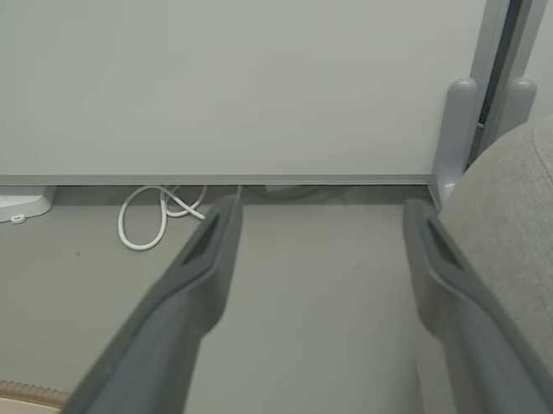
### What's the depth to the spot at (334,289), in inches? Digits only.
22.5

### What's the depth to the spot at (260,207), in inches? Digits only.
28.2

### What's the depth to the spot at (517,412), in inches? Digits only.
2.1

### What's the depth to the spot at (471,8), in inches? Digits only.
17.9

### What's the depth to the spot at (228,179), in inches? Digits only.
26.0

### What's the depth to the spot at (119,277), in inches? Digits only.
24.5

